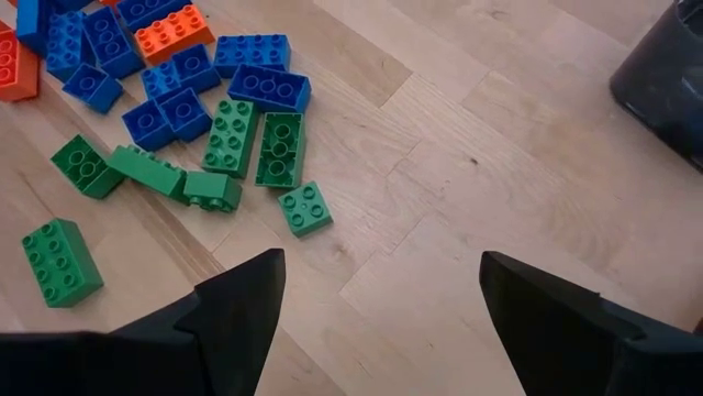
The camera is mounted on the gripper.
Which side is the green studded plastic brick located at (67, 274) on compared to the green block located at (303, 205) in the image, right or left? left
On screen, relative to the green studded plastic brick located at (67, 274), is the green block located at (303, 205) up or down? up
